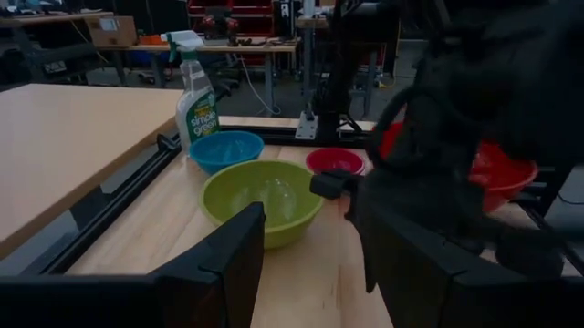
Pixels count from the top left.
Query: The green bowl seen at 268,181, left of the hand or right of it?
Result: Left.
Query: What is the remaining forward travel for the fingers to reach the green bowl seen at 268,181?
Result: 39.3 cm.
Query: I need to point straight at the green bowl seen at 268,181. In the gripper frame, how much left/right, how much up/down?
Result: 5.7 cm to the left, then 15.2 cm down.
